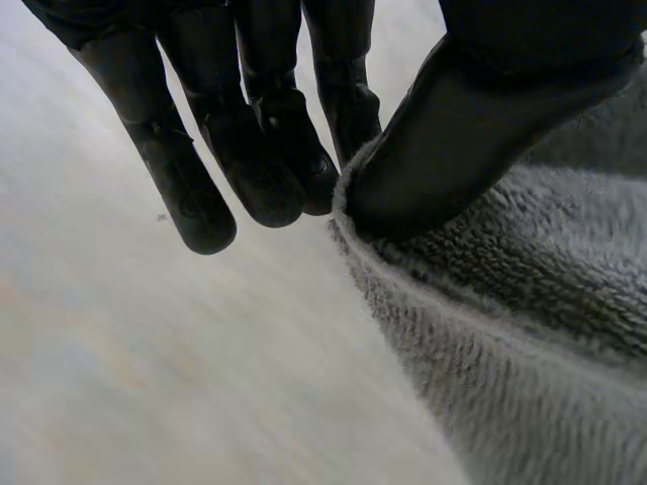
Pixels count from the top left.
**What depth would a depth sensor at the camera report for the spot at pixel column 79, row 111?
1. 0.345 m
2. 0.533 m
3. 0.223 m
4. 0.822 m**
2.

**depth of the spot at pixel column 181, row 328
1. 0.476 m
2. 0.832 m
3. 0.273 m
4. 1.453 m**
1.

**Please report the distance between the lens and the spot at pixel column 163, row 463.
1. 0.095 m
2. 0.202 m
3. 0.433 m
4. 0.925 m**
3.

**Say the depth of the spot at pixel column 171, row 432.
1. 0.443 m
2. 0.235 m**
1.

